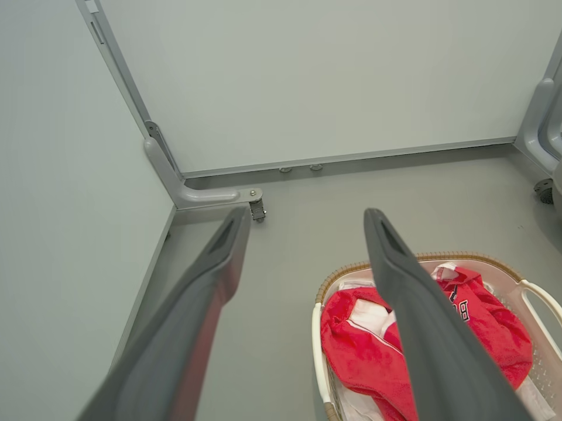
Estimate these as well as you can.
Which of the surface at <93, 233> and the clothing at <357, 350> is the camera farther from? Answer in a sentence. Between the surface at <93, 233> and the clothing at <357, 350>, the one lying at greater depth is the surface at <93, 233>.
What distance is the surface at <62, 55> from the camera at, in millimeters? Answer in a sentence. Measured from the camera, the surface at <62, 55> is 398 mm away.
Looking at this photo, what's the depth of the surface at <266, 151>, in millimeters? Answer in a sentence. Along the camera's viewing axis, the surface at <266, 151> is 754 mm out.
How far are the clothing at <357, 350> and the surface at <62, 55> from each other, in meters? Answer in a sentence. The distance from the clothing at <357, 350> to the surface at <62, 55> is 0.572 m.
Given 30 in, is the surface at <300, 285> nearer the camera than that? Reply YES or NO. YES.
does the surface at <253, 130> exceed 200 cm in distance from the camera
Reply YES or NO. NO.
